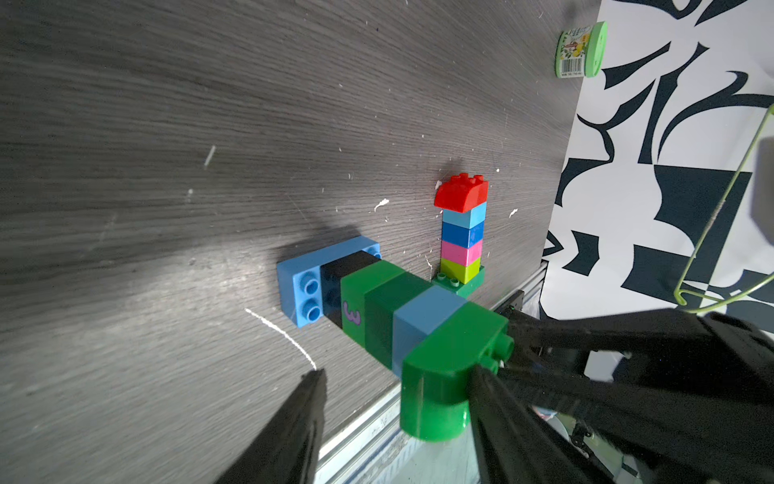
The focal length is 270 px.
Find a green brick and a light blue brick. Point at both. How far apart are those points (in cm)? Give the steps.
Green brick: pixel (385, 299), depth ≈ 12.1 cm
Light blue brick: pixel (469, 219), depth ≈ 25.1 cm
Offset in the image plane ≈ 8.4 cm
Depth offset = 25.1 − 12.1 = 13.0 cm
Total distance = √(offset in the image plane² + depth offset²) = √(8.4² + 13.0²) = 15.5 cm
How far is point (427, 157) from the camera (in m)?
0.232
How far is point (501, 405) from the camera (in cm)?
7.0
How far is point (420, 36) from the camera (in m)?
0.192
